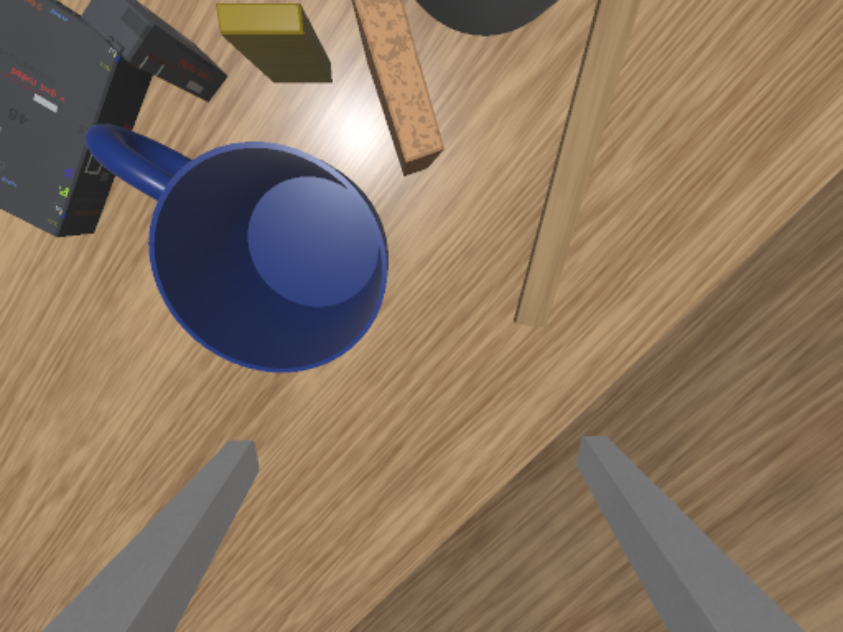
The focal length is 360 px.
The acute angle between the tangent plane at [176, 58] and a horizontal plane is 90 deg.
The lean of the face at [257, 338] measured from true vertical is 2 deg.
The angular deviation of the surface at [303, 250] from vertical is 90 deg.
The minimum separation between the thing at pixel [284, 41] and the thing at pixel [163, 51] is 0.8 in.
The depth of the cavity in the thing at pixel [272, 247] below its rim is 2.4 in.
